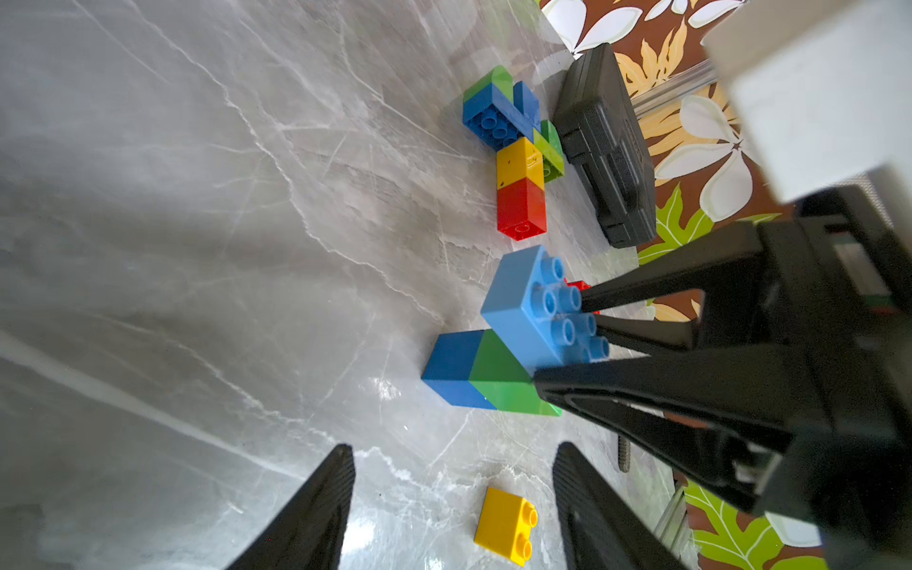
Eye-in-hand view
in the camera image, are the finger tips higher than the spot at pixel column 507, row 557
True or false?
true

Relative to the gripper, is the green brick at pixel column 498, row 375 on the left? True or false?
false

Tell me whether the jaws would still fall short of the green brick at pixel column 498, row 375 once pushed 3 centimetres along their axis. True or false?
true

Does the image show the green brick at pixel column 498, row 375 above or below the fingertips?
above

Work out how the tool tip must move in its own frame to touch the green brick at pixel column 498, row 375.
2.2 centimetres to the right, 2.2 centimetres down, 6.0 centimetres forward

